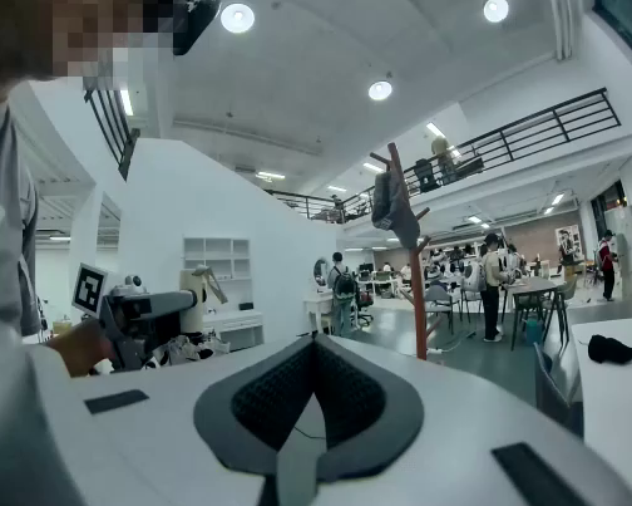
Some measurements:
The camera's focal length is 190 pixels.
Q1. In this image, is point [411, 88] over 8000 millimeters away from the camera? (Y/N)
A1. N

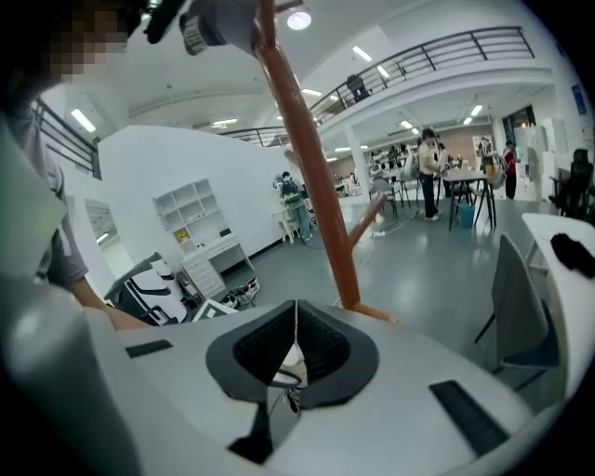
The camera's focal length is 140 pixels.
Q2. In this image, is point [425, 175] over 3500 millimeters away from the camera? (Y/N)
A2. N

